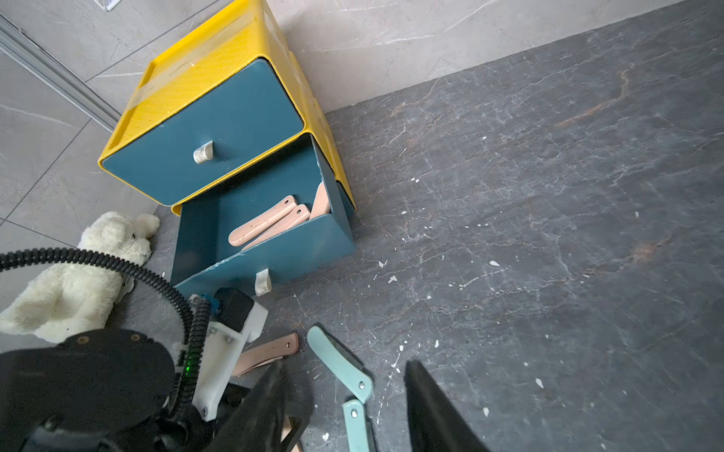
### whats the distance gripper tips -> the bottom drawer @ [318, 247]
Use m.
0.152

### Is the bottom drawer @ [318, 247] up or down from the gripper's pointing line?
down

